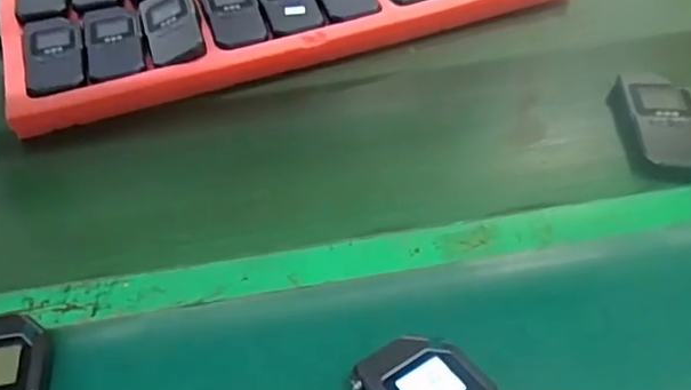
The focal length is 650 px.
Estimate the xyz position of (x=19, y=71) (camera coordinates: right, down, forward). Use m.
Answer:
(-0.312, -0.118, 0.603)

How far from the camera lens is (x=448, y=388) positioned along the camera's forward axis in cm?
37.1

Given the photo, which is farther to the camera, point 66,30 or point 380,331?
point 66,30

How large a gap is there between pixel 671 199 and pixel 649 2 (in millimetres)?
285

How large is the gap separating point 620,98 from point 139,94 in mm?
419

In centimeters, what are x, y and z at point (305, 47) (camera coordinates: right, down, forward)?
(-3.9, -14.3, 62.3)

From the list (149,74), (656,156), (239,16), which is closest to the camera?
(656,156)

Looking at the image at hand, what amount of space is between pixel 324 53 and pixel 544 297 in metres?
0.32

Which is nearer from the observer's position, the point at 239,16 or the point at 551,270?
the point at 551,270

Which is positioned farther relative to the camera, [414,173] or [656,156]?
[414,173]

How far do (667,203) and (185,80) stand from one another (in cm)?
41.5

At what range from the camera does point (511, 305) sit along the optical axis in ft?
1.42

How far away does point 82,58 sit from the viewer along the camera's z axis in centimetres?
61.0

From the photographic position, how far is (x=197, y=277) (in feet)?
1.49

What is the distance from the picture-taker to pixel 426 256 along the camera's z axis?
463 mm

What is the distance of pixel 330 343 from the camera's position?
42.2cm

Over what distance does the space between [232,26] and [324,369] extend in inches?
14.39

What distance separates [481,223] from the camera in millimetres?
476

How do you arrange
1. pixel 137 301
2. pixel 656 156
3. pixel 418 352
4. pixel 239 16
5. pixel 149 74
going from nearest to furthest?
pixel 418 352 < pixel 137 301 < pixel 656 156 < pixel 149 74 < pixel 239 16

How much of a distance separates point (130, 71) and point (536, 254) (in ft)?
1.30

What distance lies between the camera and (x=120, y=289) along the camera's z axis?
0.45m

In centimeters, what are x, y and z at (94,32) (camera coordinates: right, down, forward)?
(-25.2, -16.2, 63.3)

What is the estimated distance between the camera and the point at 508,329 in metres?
0.42
